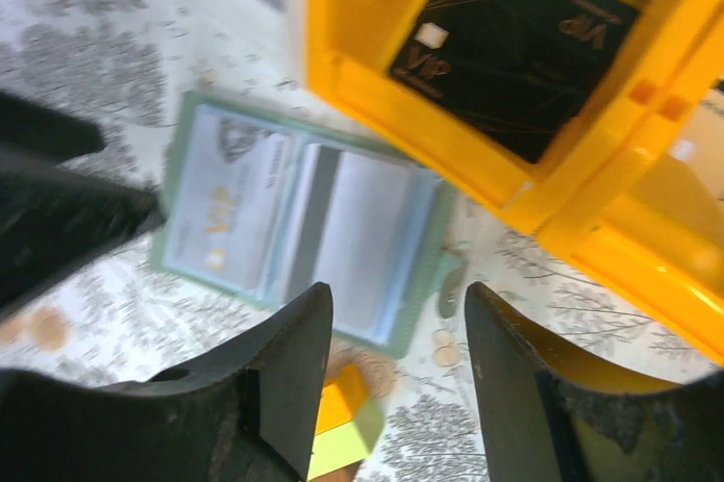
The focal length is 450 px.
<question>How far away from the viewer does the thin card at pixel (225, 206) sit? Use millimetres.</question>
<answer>247 millimetres</answer>
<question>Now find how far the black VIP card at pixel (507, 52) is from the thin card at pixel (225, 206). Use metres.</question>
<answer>0.166 metres</answer>
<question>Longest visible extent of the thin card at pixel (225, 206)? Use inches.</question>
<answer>3.7 inches</answer>
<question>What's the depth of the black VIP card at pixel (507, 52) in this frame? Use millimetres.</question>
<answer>208 millimetres</answer>
